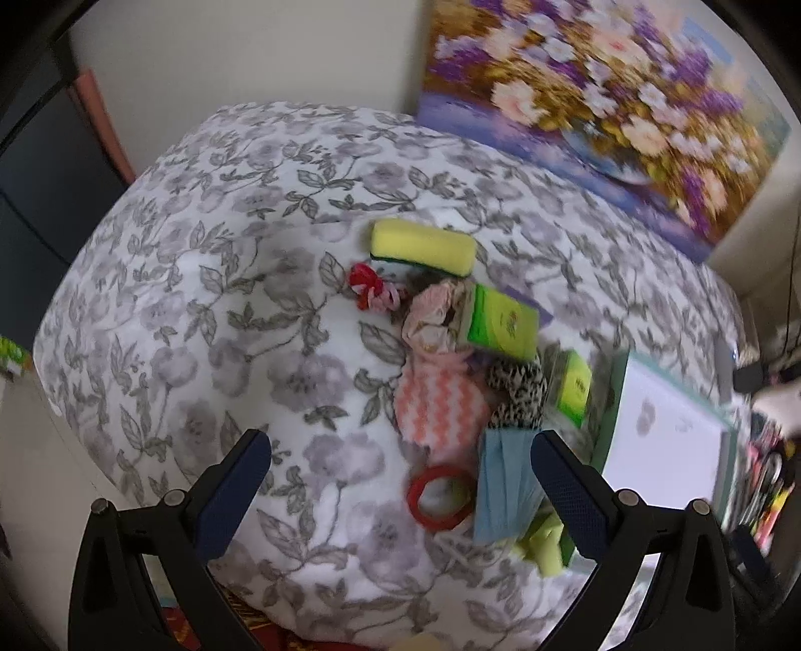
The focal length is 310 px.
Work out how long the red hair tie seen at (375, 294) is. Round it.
~2 inches.
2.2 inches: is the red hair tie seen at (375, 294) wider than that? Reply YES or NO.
NO.
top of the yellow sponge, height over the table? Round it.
~2 inches.
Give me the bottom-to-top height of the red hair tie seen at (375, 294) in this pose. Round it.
~1 inch.
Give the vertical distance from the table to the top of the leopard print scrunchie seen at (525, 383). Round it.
~2 inches.
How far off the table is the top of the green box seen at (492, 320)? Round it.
~3 inches.
